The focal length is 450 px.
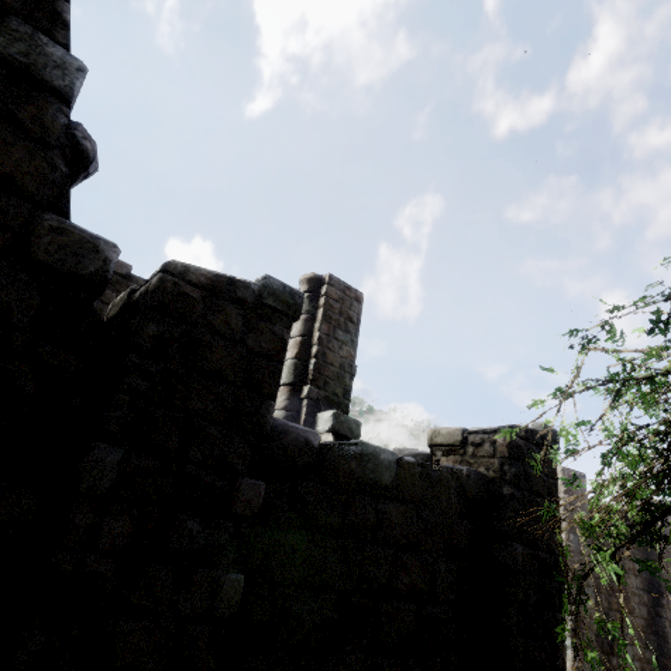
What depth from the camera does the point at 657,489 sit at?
9.53 feet

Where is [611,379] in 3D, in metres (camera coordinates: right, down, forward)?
(1.29, 0.21, 2.24)

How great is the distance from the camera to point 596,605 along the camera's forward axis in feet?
57.1

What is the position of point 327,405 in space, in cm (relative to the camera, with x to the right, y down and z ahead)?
(-23, 160, 1036)

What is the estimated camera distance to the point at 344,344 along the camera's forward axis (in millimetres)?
11249

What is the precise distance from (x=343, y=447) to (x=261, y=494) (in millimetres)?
1613

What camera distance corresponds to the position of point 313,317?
11.2 metres

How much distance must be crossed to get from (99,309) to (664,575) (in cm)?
2289

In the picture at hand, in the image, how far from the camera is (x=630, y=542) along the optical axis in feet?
9.35

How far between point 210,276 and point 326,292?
7.52m

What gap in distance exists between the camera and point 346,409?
425 inches

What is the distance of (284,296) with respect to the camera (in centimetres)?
415

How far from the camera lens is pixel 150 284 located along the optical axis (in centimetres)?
354

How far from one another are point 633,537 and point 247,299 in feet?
10.4

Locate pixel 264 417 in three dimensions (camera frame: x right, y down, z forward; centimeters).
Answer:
(-62, 70, 379)

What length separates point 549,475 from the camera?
671 cm

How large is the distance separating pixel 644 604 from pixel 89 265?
75.8 feet

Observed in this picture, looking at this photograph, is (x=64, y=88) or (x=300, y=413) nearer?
(x=64, y=88)

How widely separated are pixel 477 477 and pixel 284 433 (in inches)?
122
